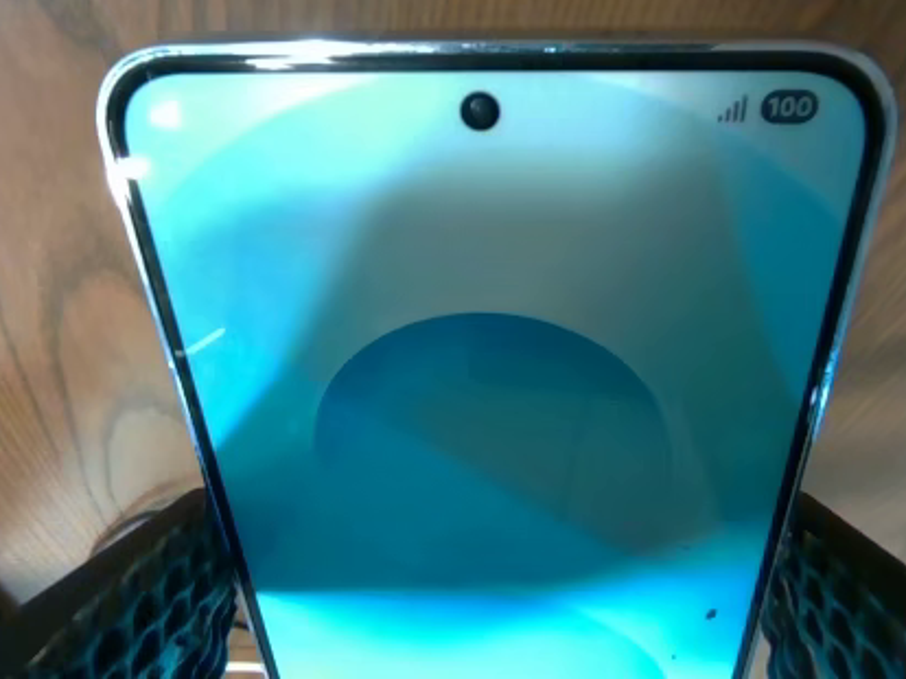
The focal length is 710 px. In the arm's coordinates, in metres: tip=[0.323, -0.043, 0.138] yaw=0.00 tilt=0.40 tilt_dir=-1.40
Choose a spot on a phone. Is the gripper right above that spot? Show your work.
Phone: pixel (500, 248)
Spot straight below the gripper: (482, 537)
Error right in the image ~ 0.002 m
Error up in the image ~ 0.044 m
Image right, in the arm's axes = (cos(yaw), sin(yaw)) = (cos(0.00), sin(0.00)) = (1.000, 0.000)
Image up, in the arm's axes = (-sin(yaw), cos(yaw)) = (0.000, 1.000)
Move = error right * image right + error up * image up = 0.002 * (1.000, 0.000) + 0.044 * (0.000, 1.000) = (0.002, 0.044) m
New position = tip + move = (0.323, -0.043) + (0.002, 0.044) = (0.325, 0.001) m
Distance to move = sqrt(0.002**2 + 0.044**2) = 0.044 m
Lined up (within 0.02 m)? 0.044 >= 0.02, so no
